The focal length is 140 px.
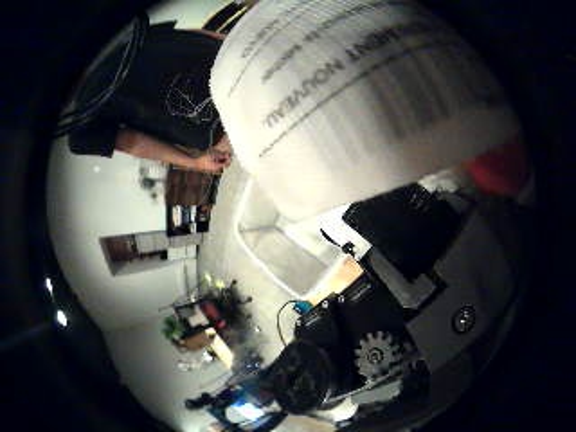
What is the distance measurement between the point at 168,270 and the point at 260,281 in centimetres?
246.0

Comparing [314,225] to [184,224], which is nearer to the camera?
[314,225]

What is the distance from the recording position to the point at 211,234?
7.813 ft

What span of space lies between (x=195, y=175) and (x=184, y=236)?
1292 mm

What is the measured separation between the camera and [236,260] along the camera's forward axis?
1894mm

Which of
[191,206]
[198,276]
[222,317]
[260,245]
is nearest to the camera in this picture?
[260,245]

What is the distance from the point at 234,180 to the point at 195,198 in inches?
31.43

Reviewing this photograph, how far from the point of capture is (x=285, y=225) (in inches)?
16.70

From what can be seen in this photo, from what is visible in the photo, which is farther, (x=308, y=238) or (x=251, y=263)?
(x=251, y=263)

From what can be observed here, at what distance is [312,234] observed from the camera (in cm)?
37.0

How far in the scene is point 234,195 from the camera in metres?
1.82

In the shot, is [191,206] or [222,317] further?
[191,206]

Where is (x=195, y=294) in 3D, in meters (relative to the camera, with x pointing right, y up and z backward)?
(-2.374, -2.132, -2.734)

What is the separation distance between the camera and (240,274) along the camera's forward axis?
1.87m

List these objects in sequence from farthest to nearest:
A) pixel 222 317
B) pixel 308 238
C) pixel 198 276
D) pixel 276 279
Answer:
pixel 198 276
pixel 222 317
pixel 308 238
pixel 276 279

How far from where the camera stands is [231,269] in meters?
2.02

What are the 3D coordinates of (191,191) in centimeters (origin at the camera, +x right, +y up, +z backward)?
(-149.0, 32.6, -183.9)

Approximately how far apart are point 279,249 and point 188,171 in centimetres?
207.4

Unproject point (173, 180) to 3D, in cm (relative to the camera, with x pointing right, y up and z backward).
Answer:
(-162.0, 45.3, -155.0)

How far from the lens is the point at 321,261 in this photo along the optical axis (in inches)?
13.93

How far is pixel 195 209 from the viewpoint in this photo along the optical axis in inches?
84.17

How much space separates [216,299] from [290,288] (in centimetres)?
231.5

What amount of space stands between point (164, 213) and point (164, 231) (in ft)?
1.28
